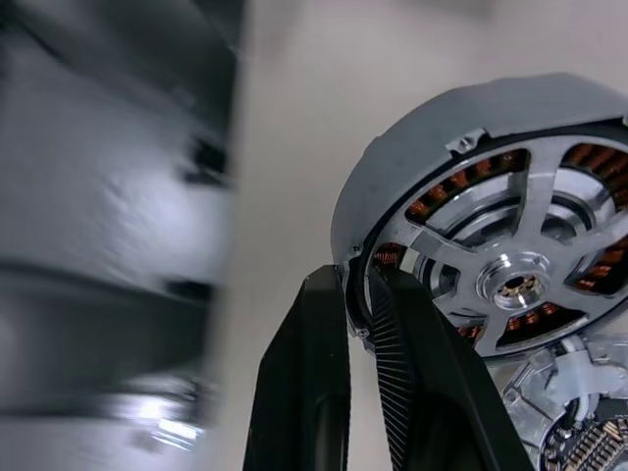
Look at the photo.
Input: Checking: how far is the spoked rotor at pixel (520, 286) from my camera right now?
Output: 9.2 cm.
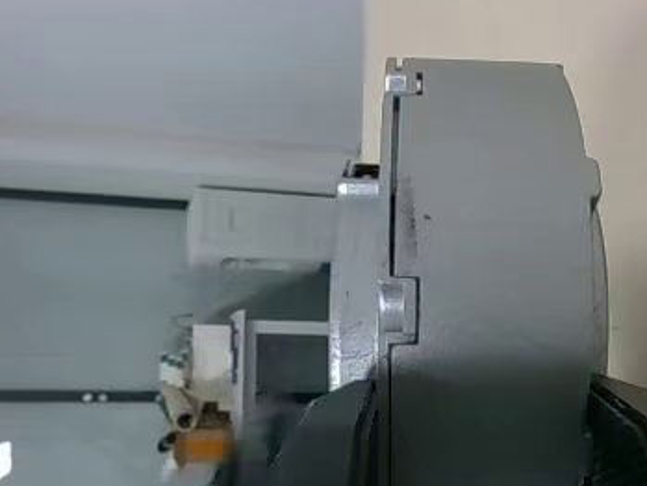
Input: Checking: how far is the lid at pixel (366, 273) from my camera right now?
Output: 10.2 cm.
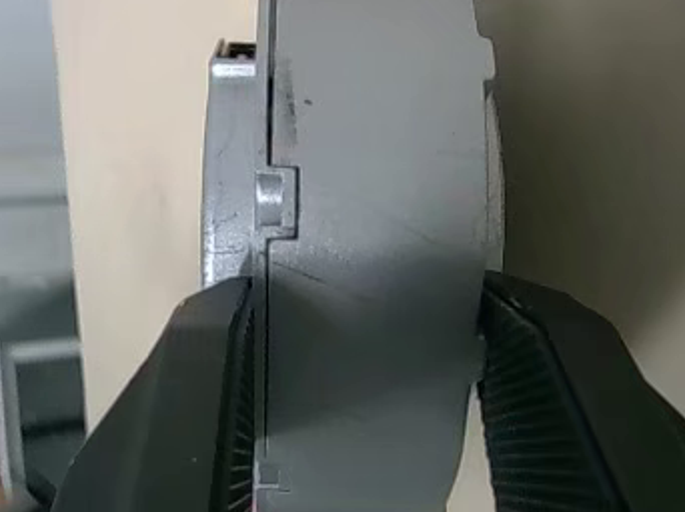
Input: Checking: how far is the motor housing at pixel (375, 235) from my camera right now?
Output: 8.8 cm.
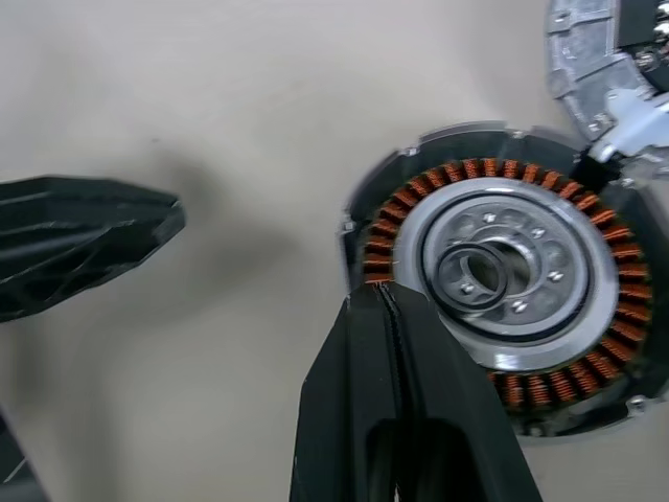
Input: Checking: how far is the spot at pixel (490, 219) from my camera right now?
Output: 12.3 cm.
